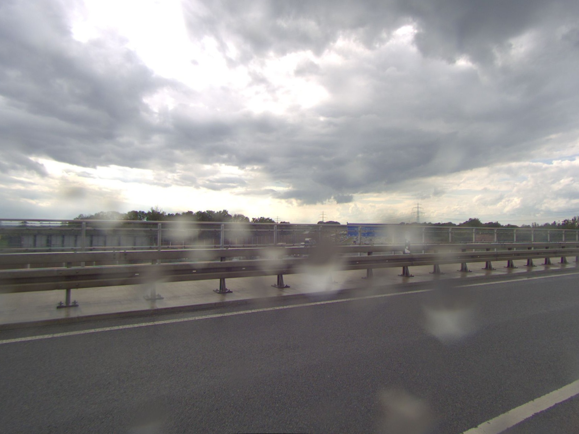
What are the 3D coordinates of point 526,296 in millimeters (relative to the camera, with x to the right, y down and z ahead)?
(4812, 1565, 7472)

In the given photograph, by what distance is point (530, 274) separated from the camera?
10.6 m

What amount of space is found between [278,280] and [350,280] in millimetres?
1749

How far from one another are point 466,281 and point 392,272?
178 centimetres

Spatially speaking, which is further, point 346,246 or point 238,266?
point 346,246

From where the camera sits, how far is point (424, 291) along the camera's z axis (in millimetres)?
7832

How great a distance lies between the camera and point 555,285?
897cm

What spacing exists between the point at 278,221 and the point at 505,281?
6387mm

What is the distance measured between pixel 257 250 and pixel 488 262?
344 inches

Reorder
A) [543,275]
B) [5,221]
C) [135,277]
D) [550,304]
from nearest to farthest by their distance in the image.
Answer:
[135,277], [550,304], [5,221], [543,275]

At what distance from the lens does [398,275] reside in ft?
30.4

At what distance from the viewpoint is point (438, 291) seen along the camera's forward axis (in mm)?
7661

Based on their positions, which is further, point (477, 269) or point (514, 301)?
point (477, 269)

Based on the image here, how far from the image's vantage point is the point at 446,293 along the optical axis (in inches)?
299

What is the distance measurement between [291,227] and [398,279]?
4.09m

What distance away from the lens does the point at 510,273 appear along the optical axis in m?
11.0

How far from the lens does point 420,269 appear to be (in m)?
10.6

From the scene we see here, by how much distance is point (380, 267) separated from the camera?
10.8 meters

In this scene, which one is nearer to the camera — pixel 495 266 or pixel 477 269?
pixel 477 269

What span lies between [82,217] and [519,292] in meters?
10.1

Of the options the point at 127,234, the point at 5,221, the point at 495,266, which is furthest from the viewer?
the point at 127,234

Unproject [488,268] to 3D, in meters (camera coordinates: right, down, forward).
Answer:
(6.19, 1.54, 11.37)

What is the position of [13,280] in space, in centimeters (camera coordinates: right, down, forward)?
(-398, 88, 495)
